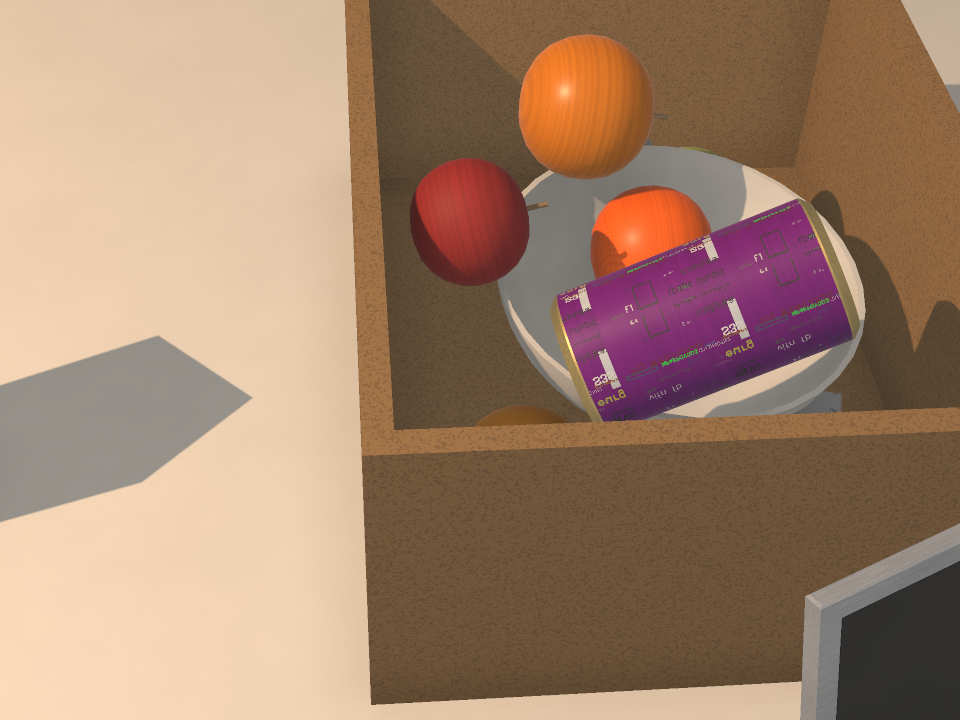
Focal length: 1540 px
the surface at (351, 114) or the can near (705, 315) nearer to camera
the can near (705, 315)
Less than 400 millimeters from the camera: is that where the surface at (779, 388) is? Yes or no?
no
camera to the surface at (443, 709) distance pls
705 millimeters
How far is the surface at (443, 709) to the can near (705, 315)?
218 millimeters
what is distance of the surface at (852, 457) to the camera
611 millimeters
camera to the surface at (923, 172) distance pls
777 millimeters
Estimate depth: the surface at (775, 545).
647 millimeters
